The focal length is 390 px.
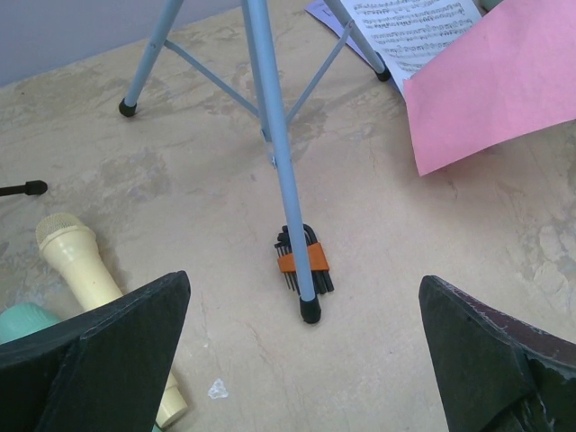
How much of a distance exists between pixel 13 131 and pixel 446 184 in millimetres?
553

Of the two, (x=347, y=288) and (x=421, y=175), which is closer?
(x=347, y=288)

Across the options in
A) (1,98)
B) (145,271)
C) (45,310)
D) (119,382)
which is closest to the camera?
(119,382)

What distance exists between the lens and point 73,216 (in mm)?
413

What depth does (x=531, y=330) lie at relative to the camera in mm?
87

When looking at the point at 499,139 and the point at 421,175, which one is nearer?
the point at 499,139

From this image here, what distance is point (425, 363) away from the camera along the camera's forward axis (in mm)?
348

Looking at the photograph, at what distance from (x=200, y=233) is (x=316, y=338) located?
0.170m

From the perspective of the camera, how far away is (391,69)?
0.529 meters

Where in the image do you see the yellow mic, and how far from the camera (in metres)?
[90, 271], 0.380 metres

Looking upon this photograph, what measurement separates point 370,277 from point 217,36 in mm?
454

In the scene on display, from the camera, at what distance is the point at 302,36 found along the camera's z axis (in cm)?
60.9

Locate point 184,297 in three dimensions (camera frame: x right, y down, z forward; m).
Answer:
(-0.038, 0.030, 0.148)

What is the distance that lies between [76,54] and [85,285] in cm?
39.6

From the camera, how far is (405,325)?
367 millimetres

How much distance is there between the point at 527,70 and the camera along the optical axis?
1.114ft

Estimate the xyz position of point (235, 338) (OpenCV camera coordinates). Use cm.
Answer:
(-4.9, 11.6, 37.2)

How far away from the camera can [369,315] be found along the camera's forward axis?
37.4cm
